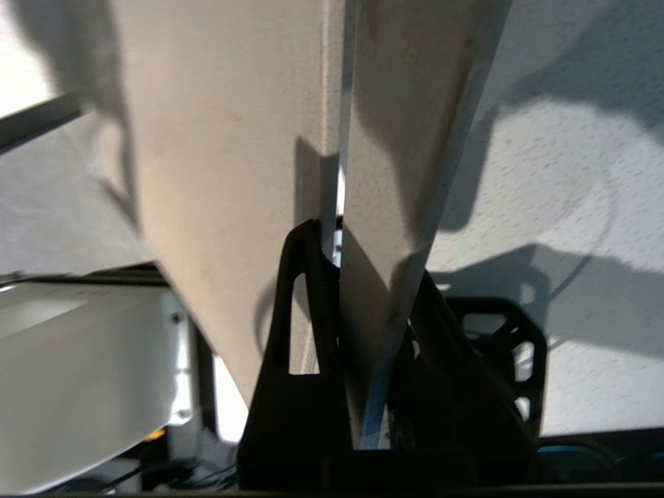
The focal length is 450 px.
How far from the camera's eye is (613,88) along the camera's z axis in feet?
1.06

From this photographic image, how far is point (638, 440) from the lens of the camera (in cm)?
46.8

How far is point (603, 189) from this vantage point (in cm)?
36.2

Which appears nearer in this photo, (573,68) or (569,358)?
(573,68)

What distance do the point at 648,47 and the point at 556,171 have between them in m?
0.10

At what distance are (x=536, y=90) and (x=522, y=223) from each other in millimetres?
111

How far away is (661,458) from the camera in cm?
46.5

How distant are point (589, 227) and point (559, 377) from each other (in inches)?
6.39

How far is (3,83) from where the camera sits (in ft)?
1.02

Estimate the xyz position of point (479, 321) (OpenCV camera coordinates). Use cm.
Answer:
(13.0, 6.4, 39.4)

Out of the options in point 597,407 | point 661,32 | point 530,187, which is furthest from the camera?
point 597,407

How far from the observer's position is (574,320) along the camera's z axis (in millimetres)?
425

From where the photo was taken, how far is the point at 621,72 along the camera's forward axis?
318 millimetres

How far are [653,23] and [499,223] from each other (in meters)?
0.17

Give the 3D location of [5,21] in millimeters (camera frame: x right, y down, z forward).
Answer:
(-226, -158, 292)

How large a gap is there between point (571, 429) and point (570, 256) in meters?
0.20

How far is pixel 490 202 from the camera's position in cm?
37.9

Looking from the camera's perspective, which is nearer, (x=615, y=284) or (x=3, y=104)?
(x=3, y=104)

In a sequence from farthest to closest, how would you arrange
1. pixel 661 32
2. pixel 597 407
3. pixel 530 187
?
pixel 597 407
pixel 530 187
pixel 661 32

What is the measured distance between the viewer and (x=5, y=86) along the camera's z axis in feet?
1.03

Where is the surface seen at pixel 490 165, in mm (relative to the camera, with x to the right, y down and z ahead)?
(128, -67, 362)

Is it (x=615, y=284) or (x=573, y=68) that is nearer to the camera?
(x=573, y=68)

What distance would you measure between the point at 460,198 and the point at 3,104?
0.37 meters
